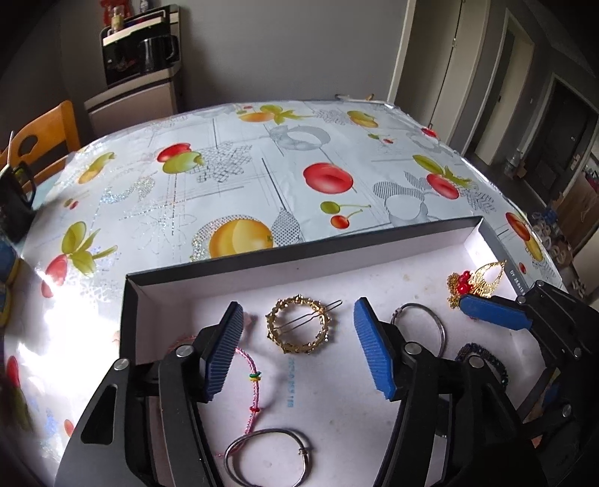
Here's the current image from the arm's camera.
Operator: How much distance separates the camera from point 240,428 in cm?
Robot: Approx. 9.9 centimeters
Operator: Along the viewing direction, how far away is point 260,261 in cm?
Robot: Approx. 13.4 centimeters
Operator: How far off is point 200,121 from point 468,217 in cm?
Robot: Approx. 41.3 centimeters
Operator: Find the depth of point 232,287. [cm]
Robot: Approx. 14.3 centimeters
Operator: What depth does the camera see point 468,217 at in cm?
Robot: Approx. 16.5 centimeters
